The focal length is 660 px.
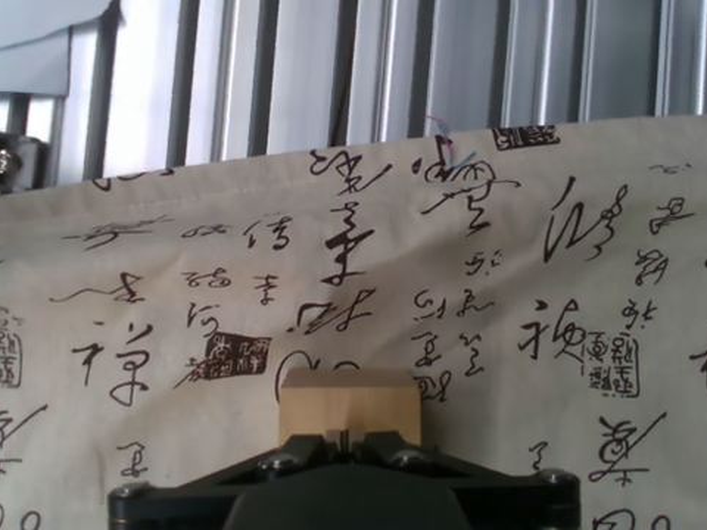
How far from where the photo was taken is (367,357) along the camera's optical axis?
326mm

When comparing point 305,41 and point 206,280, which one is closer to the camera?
point 206,280

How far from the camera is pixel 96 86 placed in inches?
13.06

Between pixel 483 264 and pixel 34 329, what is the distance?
0.213m

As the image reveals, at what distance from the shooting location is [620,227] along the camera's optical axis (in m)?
0.305

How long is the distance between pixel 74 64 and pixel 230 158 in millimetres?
90

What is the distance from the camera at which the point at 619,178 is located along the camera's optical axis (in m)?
0.297

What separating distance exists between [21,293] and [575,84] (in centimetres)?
27.6

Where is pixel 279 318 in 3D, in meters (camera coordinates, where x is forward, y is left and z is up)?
(0.303, 0.034, -0.024)

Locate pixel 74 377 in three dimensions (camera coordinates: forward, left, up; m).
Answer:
(0.321, 0.134, -0.054)

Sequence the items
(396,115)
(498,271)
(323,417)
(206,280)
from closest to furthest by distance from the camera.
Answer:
(323,417), (206,280), (498,271), (396,115)

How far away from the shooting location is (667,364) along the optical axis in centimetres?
32.7

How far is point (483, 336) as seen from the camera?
32.6 centimetres

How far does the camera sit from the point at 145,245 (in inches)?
10.96

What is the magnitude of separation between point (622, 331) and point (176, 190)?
230 mm

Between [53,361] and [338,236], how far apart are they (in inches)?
6.07

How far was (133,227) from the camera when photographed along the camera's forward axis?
29.8 cm

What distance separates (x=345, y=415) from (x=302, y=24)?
19.5 cm

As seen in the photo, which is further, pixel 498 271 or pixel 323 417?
pixel 498 271

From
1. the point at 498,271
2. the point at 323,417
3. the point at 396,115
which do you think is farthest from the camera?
the point at 396,115

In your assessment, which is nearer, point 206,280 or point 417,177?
point 206,280

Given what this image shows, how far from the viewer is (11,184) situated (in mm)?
323

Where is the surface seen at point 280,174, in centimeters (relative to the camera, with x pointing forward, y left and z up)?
(32.8, 3.6, 4.5)
